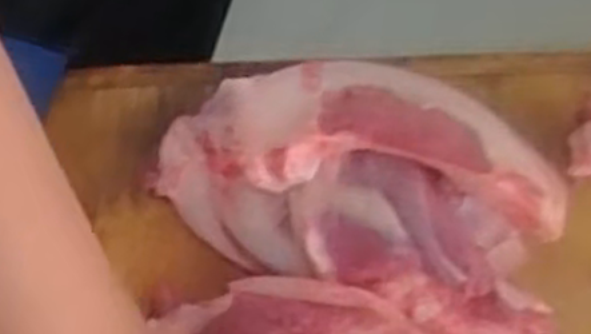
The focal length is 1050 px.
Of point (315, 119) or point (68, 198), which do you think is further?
point (315, 119)

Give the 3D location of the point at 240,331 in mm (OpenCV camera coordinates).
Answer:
(-23, 70, 445)

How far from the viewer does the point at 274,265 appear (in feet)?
1.538

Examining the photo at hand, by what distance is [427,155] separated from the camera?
1.500ft

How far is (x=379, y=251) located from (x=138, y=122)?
0.443ft

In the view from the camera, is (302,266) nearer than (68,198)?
No

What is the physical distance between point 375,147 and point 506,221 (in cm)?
6.7

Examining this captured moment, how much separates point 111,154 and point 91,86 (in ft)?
0.111

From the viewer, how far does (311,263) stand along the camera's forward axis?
459 millimetres

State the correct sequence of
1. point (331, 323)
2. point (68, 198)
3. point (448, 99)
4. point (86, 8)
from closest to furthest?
point (68, 198)
point (331, 323)
point (448, 99)
point (86, 8)

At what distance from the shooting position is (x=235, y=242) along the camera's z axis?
18.72 inches

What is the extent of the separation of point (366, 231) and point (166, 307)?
0.305ft

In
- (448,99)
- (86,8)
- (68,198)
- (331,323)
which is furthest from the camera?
(86,8)

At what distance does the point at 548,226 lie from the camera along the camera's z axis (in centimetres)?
45.4

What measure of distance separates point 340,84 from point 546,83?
105mm

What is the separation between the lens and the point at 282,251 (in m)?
0.469

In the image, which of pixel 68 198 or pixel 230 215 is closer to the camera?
pixel 68 198

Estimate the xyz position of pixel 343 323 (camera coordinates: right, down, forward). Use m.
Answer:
(0.020, 0.067, 0.447)

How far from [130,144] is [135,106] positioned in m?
0.019

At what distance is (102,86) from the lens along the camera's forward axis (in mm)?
503

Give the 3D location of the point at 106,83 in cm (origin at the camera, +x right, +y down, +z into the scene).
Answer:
(-9.0, -4.0, 50.4)

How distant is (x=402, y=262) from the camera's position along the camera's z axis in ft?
1.491

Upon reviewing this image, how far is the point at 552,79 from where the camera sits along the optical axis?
0.510 metres
